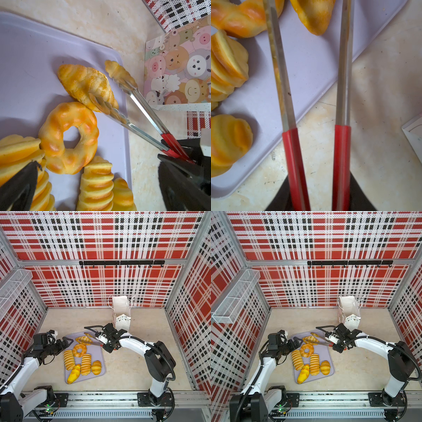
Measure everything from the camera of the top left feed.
[request] Lateral offset, tool tip to the fake bread at (82, 79)? Use a full sentence.
[reply] The lateral offset of the fake bread at (82, 79) from the gripper fingertips is 2.1 cm left.
[request] Along the gripper's pointing direction, would the fake bread at (82, 79) lie beyond a 20 cm advance? (yes/no)
[reply] no
[request] In the gripper's frame, where vertically is the fake bread at (82, 79) compared with the gripper's line of pointing? Use a full sentence.
[reply] In the wrist camera image, the vertical offset of the fake bread at (82, 79) from the gripper's pointing line is 2.2 cm up.
